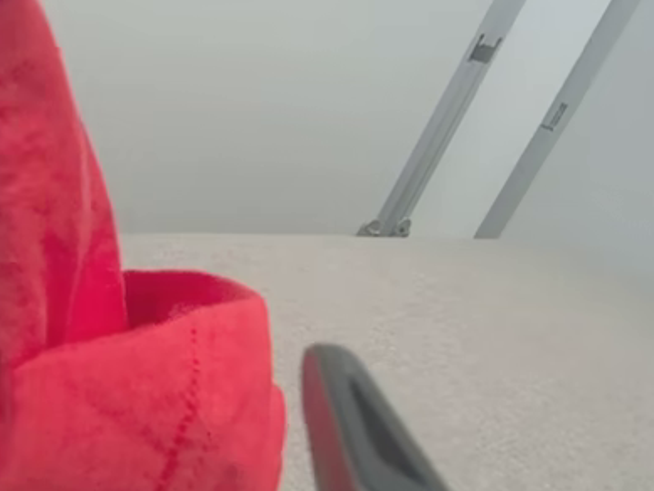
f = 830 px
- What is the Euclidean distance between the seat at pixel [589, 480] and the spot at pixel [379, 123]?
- Roughly 0.762m in a straight line.
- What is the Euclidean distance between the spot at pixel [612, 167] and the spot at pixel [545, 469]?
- Roughly 0.727m in a straight line.
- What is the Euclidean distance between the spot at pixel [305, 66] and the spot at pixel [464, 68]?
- Roughly 0.303m in a straight line.
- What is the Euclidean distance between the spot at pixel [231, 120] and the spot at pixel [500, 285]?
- Roughly 0.407m in a straight line.
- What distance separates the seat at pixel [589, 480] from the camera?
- It's roughly 0.411m from the lens.
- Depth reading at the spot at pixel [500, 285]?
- About 0.628m from the camera.
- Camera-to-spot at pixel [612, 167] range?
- About 1.066m from the camera.
